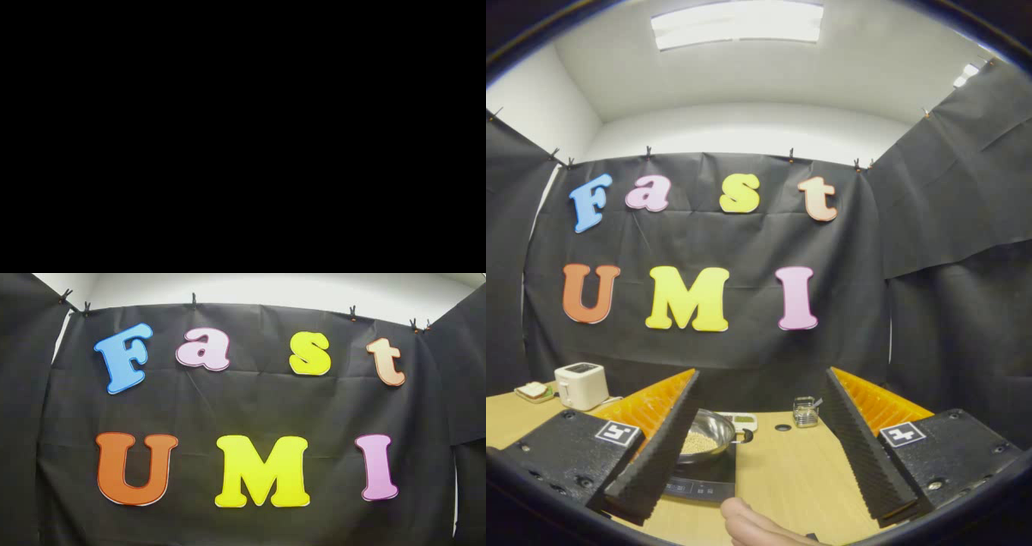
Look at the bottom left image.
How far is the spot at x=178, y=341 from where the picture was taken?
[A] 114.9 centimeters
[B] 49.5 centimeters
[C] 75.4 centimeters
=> [A] 114.9 centimeters
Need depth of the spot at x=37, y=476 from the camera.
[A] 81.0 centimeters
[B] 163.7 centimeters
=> [A] 81.0 centimeters
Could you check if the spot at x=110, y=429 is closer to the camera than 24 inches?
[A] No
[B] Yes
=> [A] No
